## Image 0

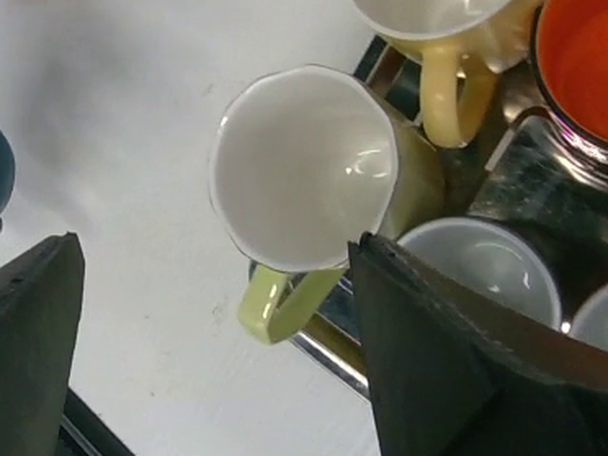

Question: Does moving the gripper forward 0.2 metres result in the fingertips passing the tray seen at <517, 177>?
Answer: yep

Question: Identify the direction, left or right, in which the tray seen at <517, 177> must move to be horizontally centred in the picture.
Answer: left

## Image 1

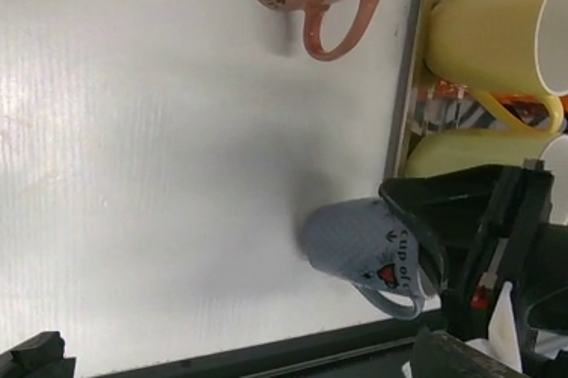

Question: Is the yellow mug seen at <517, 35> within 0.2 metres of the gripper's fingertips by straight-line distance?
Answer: nope

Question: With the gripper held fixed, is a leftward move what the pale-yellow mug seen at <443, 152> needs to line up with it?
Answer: yep

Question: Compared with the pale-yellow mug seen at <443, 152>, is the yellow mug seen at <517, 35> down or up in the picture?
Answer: up

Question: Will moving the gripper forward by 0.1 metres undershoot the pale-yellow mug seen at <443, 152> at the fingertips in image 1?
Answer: yep

